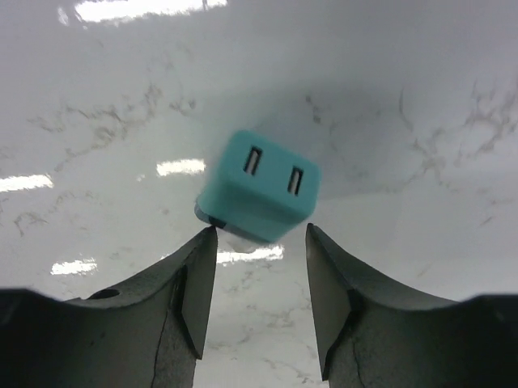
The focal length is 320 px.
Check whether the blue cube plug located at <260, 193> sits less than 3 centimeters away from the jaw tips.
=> No.
